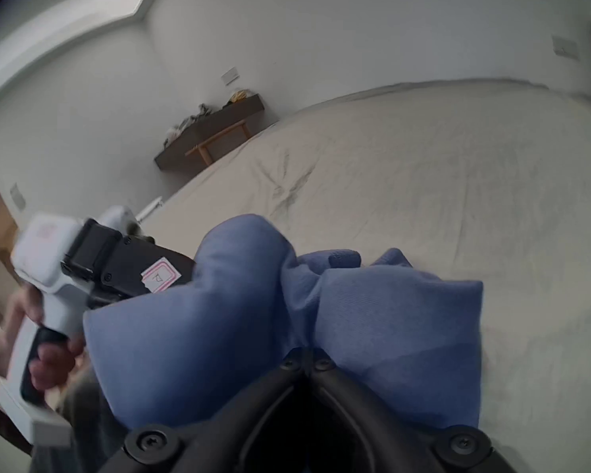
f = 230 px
[request] is the camera less than 3 cm away from pixel (436, 372)
[reply] No
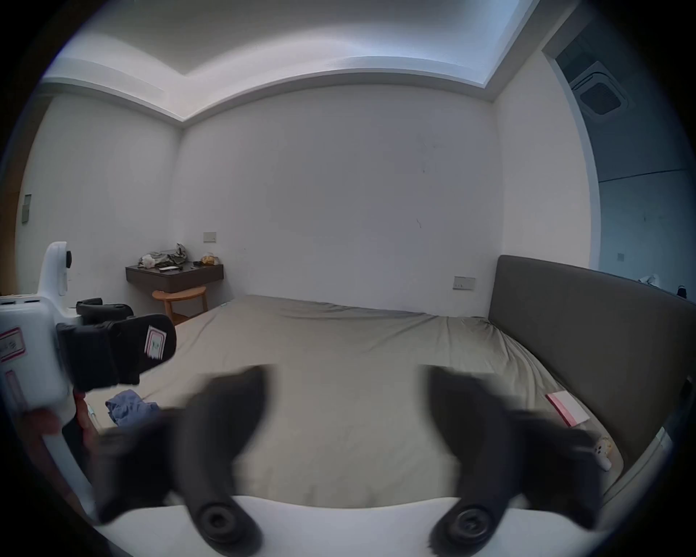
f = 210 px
[request] is the camera less than 300 cm away from pixel (455, 148)
[reply] Yes
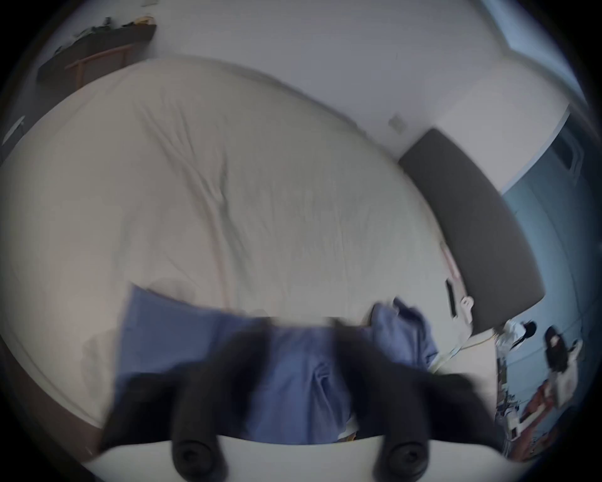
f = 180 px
[request] is the camera less than 50 cm away from pixel (191, 210)
[reply] Yes
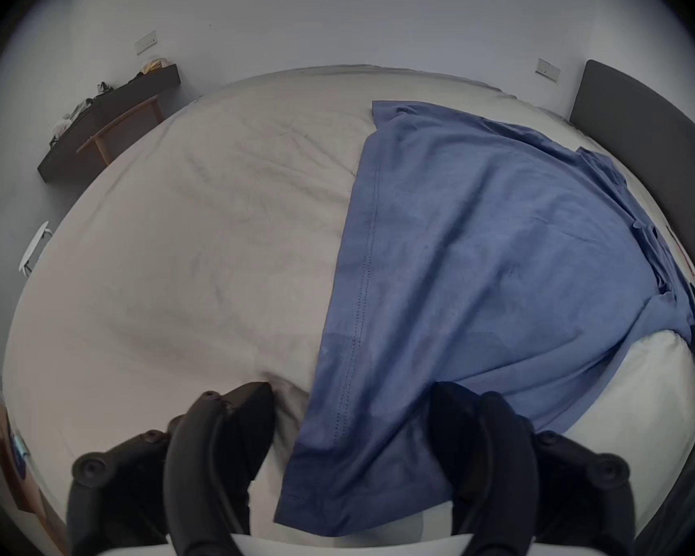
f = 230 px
[request] is the camera less than 20 cm away from pixel (402, 94)
[reply] No
